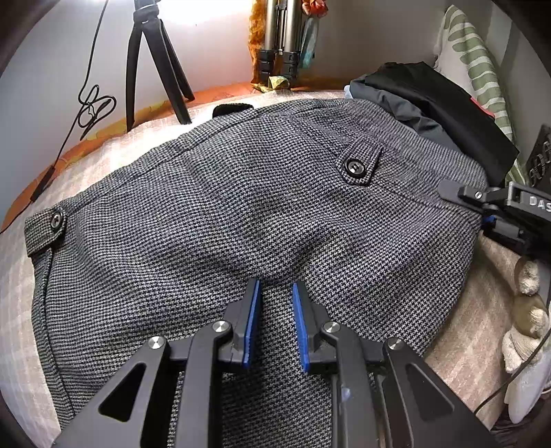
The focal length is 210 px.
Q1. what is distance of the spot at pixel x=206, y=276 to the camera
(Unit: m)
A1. 0.111 m.

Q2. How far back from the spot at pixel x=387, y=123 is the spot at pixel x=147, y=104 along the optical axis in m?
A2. 0.066 m.

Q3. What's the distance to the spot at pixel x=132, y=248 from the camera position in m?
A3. 0.110 m.

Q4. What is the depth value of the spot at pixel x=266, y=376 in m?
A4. 0.089 m.

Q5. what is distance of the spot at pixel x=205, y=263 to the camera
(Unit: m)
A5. 0.112 m.

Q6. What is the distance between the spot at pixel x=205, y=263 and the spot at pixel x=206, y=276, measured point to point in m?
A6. 0.008 m.

